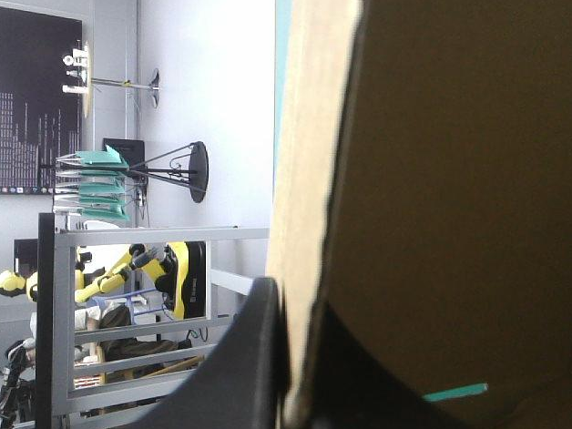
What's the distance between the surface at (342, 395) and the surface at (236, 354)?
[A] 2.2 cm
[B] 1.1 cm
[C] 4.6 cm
A
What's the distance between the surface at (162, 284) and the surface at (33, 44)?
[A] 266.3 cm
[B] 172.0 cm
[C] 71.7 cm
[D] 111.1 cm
A
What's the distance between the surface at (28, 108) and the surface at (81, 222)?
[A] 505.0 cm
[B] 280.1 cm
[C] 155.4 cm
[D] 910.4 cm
C
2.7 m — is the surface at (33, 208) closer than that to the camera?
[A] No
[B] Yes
A
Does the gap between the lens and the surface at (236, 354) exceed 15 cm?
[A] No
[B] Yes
A
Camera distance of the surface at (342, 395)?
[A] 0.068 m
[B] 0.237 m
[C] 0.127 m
A
